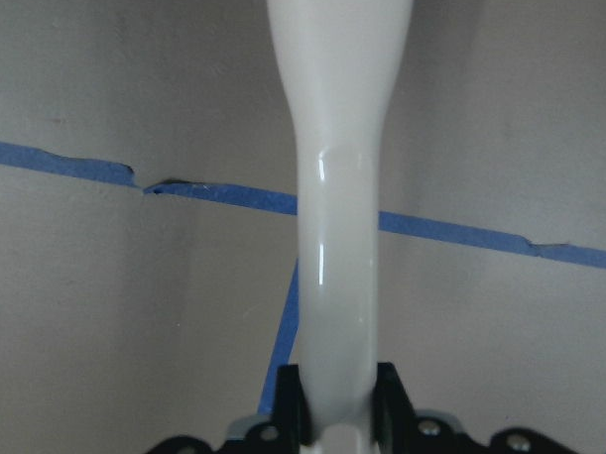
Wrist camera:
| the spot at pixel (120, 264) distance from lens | 8.6 inches |
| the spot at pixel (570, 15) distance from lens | 7.1 inches |
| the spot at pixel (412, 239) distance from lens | 8.8 inches |
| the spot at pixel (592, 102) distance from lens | 7.8 inches |
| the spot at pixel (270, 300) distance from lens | 9.2 inches |
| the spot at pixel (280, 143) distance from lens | 7.8 inches |
